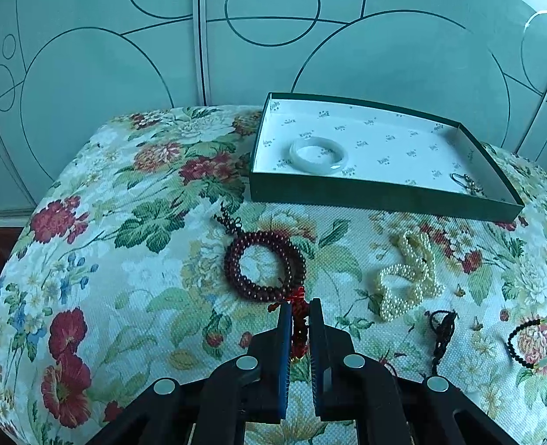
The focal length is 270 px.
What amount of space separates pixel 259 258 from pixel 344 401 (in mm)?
163

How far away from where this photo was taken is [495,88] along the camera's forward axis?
35.8 centimetres

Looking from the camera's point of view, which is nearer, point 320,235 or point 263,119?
point 320,235

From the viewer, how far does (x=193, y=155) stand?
32.3 cm

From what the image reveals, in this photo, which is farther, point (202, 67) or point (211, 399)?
point (202, 67)

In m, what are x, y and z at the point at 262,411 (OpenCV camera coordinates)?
(-0.004, 0.051, 0.060)

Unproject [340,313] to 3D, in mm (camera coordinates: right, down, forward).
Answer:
(49, 67, 185)

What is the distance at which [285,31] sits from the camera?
1.192 ft

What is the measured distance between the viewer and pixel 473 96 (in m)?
0.39

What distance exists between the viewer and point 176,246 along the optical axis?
22.6cm

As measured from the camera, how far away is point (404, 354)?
16.0 cm

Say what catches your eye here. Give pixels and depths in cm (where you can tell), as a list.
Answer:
- dark red bead bracelet [264, 265]
- floral cushion [122, 256]: 21.9 cm
- black-and-pale bead bracelet [534, 344]

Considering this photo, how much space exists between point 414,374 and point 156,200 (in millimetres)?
284

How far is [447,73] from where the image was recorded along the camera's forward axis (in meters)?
0.37

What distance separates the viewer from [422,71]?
37.9 cm

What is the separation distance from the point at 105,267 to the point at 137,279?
42 mm

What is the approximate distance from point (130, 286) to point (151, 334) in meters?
0.05

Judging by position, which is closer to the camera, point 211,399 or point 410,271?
point 211,399
